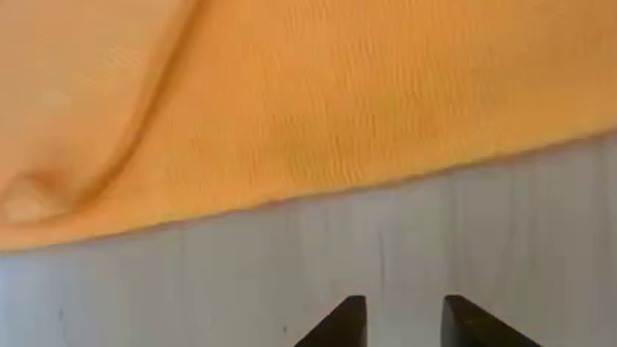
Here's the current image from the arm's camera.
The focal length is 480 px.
**Question:** What's the forward offset of the yellow towel at (256, 88) from the fingertips along the tool axis?
**Answer:** 6.2 cm forward.

**Question:** how much sideways and how much vertical for the gripper to target the yellow towel at (256, 88)
**Answer:** 4.2 cm to the left and 5.0 cm up, roughly.

